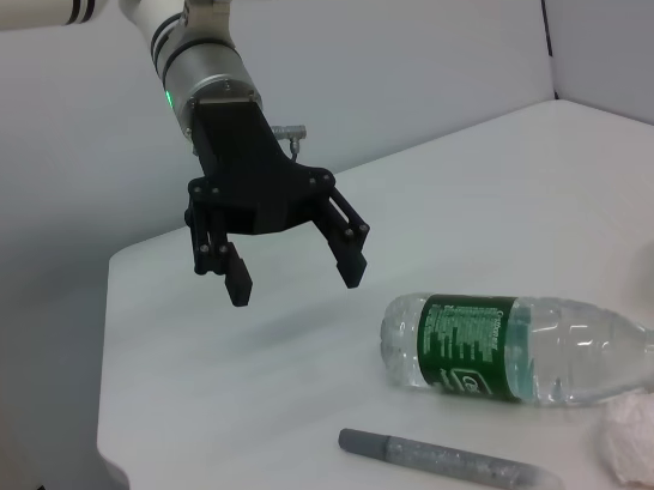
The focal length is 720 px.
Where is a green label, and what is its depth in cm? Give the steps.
Location: (460, 332)
Edge pixels: (466, 296), (466, 393)
Span in pixels = 393 - 296 = 97 px
Real span ≈ 5.8 cm
Depth = focal length * real span / span in pixels = 720 * 5.8 / 97 = 43.1 cm
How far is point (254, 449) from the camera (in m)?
0.47
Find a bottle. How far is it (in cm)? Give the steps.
Location: (530, 350)
Edge pixels: (515, 401), (519, 298)
Span in pixels = sqrt((519 - 515)^2 + (401 - 298)^2) = 103 px
Real span ≈ 6.0 cm
Depth = focal length * real span / span in pixels = 720 * 6.0 / 103 = 41.9 cm
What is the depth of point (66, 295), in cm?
90.1
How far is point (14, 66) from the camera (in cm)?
79.2
